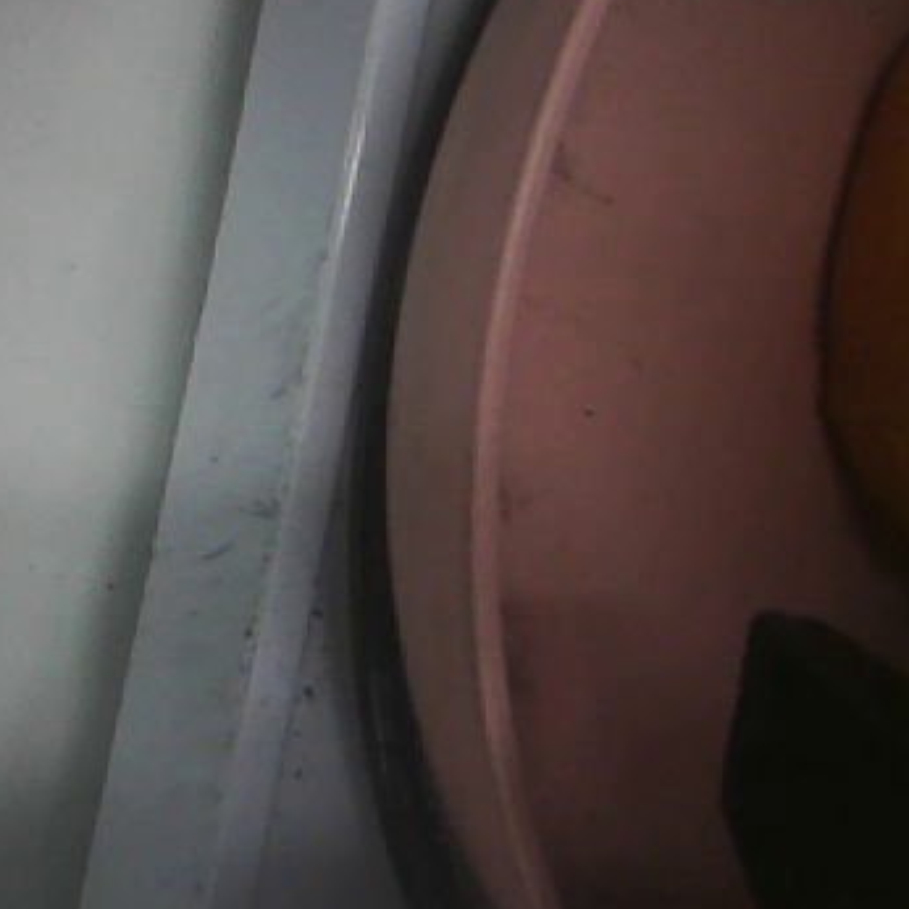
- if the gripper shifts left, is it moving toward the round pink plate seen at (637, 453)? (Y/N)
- N.
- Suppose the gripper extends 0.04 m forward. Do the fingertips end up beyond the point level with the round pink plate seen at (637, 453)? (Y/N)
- N.
